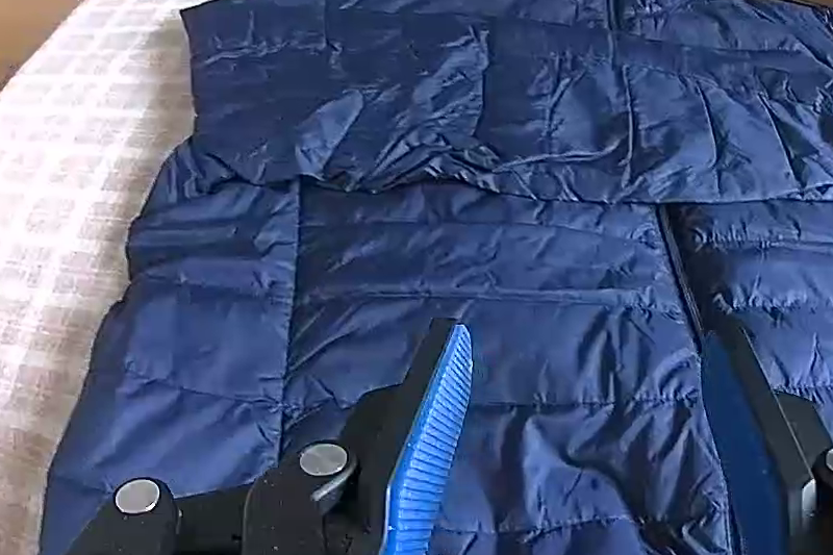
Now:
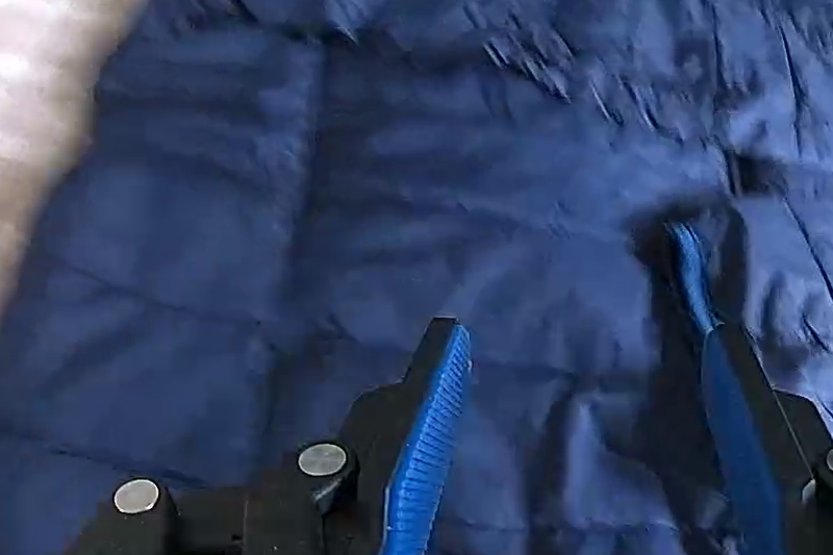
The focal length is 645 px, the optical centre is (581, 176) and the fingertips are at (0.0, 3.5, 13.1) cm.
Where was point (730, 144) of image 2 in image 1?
[651, 199]
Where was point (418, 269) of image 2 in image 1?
[387, 343]
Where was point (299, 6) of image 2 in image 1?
[274, 162]
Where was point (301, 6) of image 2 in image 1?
[275, 162]
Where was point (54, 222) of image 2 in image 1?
[109, 344]
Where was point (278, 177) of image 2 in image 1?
[276, 292]
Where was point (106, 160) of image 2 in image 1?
[145, 298]
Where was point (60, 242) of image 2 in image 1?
[115, 356]
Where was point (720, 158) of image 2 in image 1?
[645, 212]
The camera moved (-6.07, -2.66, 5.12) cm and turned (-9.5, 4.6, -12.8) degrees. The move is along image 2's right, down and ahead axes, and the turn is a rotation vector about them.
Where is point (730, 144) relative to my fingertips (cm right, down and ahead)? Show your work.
Match in image 1: (651, 199)
Lens distortion: small
Corrected for the turn = (651, 199) rotated by (9.5, -4.6, 12.8) degrees = (605, 102)
Disparity in x = 605 - 730 = -125 px
Pixels from centre = 605 - 581 = 24 px
Depth = (focal length × move right - pixels from centre × move ahead) / disparity = (645 × (-6.07) - 24 × 5.12) / (-125) = (-3915.15 - 122.88) / (-125) = -4038.03 / (-125) = 32.3 cm
Right of the camera ≈ 7.6 cm
Down from the camera ≈ -1.7 cm
Offset = (right, down, depth) - fingertips = (7.6, -1.7, 32.3) - (0.0, 3.5, 13.1) = (7.6, -5.2, 19.2) cm
Between the fingers? no
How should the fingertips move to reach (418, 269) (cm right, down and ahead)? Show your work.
Match in image 1: (387, 343)
Lens distortion: too large to triangulate
Estimated depth ≈ 21.7 cm
Right of the camera ≈ -5.7 cm
Down from the camera ≈ 3.2 cm
Offset = (right, down, depth) - fingertips = (-5.7, 3.2, 21.7) - (0.0, 3.5, 13.1) = (-5.7, -0.3, 8.6) cm
Between the fingers? no
